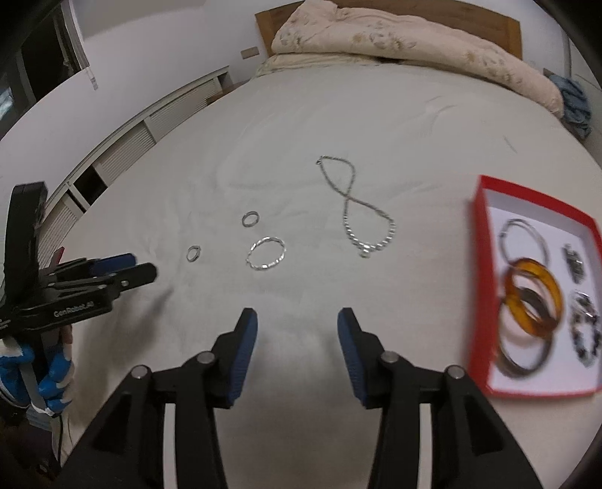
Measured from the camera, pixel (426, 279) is 0.17 metres away.
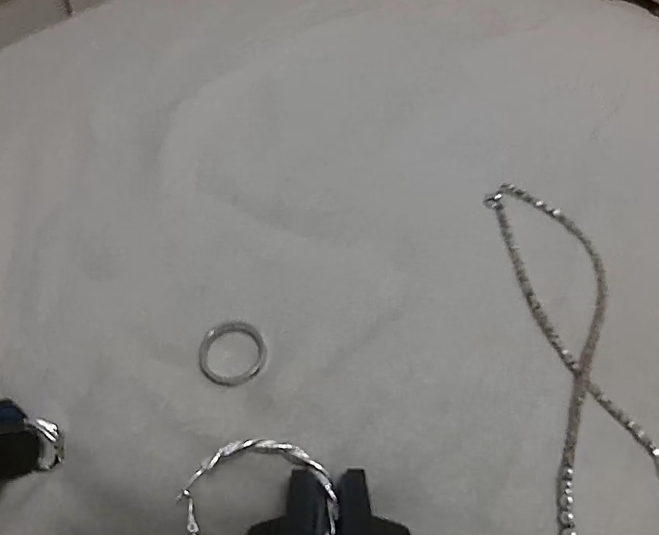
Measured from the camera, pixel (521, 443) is 0.12 metres away.
